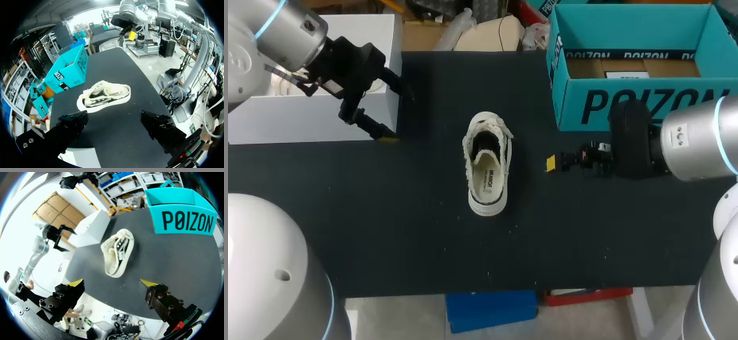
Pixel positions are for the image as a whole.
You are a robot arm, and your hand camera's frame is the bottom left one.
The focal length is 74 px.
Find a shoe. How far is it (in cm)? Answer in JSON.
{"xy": [117, 252], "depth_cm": 29.4}
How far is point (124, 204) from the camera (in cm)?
207.0
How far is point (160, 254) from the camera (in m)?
0.258
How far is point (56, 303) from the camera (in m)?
0.044
